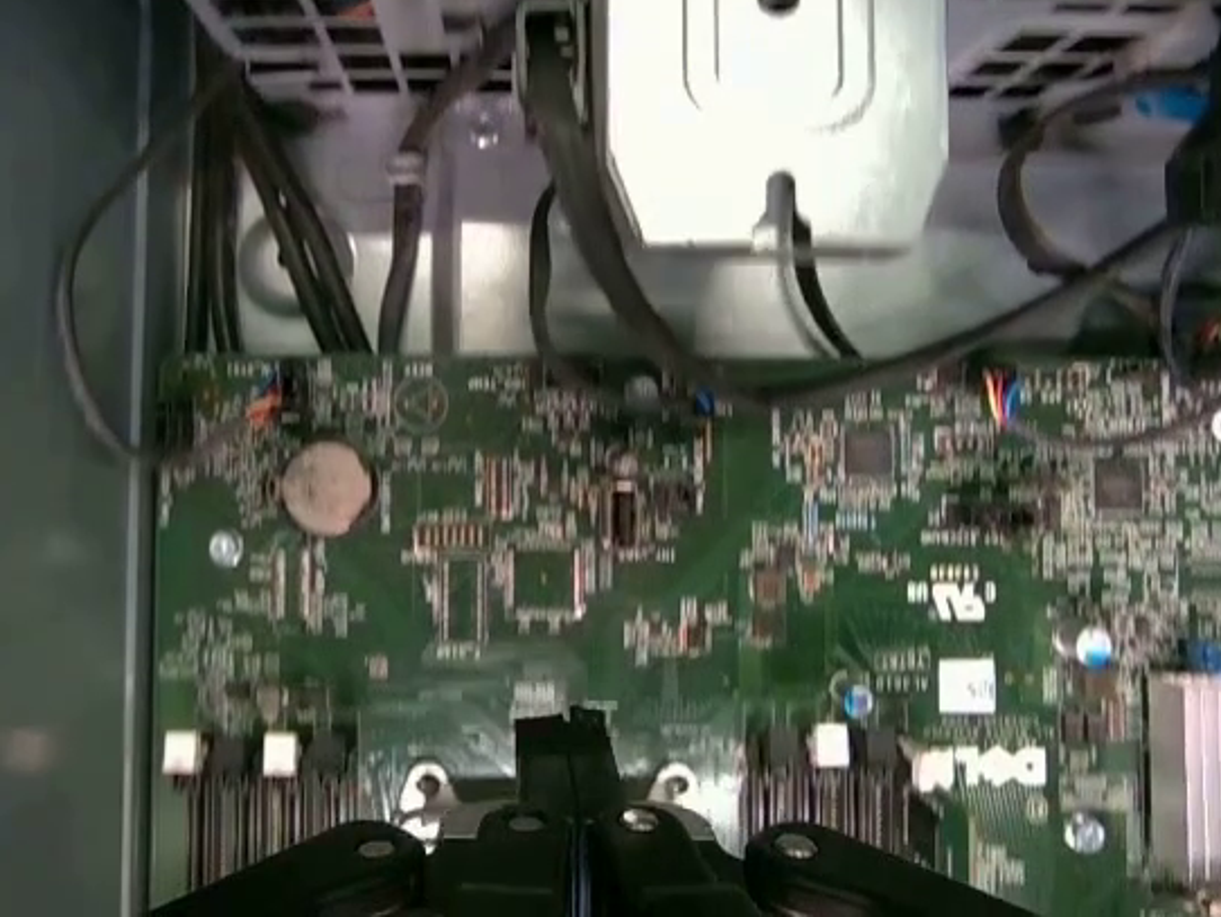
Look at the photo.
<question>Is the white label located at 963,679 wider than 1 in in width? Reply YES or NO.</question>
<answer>NO</answer>
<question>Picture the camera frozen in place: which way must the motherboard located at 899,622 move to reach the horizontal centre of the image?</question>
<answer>left</answer>
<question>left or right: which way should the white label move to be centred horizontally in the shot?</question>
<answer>left</answer>
